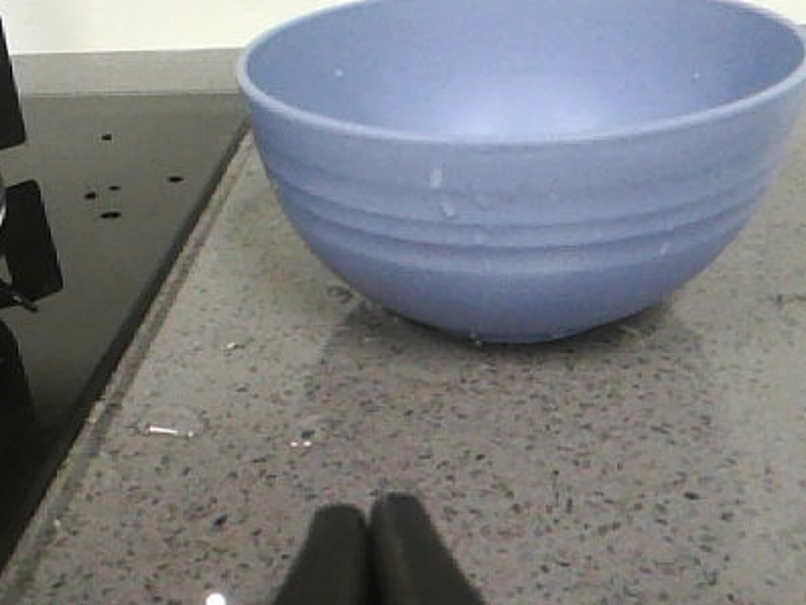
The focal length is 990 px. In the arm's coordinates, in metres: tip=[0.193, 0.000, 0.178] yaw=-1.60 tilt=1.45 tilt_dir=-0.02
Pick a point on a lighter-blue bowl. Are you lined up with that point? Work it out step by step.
Lighter-blue bowl: at (530, 153)
Going straight down, the gripper lands: below the picture
Error right in the picture ≈ 0.035 m
Error up in the picture ≈ 0.102 m
Picture right, in the arm's axes = (cos(yaw), sin(yaw)) = (cos(-1.60), sin(-1.60)) = (-0.029, -1.000)
Picture up, in the arm's axes = (-sin(yaw), cos(yaw)) = (1.000, -0.029)
Move = error right × picture right + error up × picture up = 0.035 × (-0.029, -1.000) + 0.102 × (1.000, -0.029) = (0.101, -0.038) m
New position = tip + move = (0.193, 0.000) + (0.101, -0.038) = (0.294, -0.038) m
Distance to move = √(0.101² + (-0.038)²) = 0.108 m
Lined up (within 0.02 m)? 0.108 ≥ 0.02, so no
